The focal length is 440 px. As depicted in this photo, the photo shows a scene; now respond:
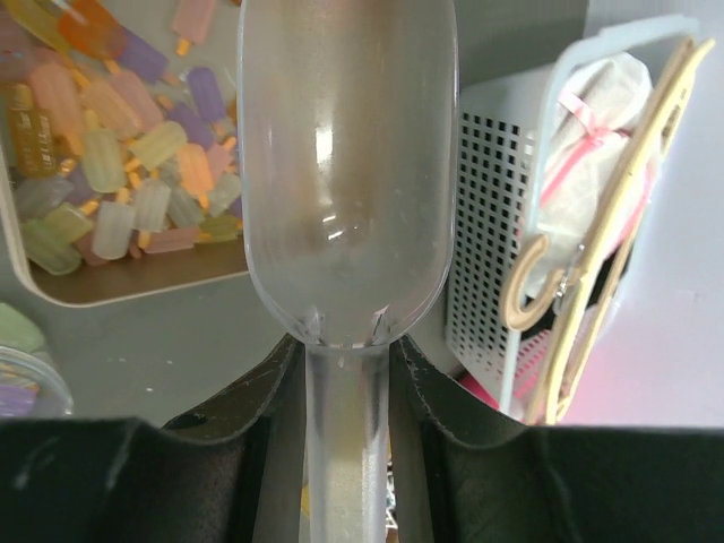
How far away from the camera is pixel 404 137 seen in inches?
5.20

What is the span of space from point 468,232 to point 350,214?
0.902 feet

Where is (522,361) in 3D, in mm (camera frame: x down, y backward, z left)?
(95, -485, -176)

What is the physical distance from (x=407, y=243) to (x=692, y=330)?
1.722 feet

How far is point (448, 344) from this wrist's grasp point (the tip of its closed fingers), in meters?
0.356

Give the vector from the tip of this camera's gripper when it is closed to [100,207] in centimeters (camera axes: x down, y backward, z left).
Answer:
(-5.2, -5.7, 11.9)

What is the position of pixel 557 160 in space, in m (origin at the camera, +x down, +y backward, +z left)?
(-0.087, -0.335, -0.148)

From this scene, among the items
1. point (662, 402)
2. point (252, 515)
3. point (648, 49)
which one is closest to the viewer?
point (252, 515)

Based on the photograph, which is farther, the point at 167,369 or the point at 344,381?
the point at 167,369

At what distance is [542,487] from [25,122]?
21.5 centimetres

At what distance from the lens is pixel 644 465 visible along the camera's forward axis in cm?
3.3

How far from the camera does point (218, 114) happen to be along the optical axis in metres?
0.239

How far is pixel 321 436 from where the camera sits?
0.123 m

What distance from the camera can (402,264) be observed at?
0.135m

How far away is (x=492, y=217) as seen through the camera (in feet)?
1.171

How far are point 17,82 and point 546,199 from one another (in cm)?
32.5

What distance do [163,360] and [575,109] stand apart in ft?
1.093

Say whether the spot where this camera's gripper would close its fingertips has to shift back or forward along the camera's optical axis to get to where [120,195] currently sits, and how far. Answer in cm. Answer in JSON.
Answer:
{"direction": "forward", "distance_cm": 6.2}

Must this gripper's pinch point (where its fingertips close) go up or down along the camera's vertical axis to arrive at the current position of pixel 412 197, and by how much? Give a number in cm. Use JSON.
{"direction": "up", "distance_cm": 4.4}

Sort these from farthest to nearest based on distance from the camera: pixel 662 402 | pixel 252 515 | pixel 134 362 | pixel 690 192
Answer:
pixel 662 402 → pixel 690 192 → pixel 134 362 → pixel 252 515

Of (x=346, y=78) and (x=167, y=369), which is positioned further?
(x=167, y=369)

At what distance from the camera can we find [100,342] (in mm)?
245

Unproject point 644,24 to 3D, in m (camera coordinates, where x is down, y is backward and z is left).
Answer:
(-0.182, -0.318, -0.205)

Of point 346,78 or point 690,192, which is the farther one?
point 690,192

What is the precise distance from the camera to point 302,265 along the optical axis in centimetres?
13.2

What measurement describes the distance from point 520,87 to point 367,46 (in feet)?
0.720

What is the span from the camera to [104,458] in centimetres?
3.3
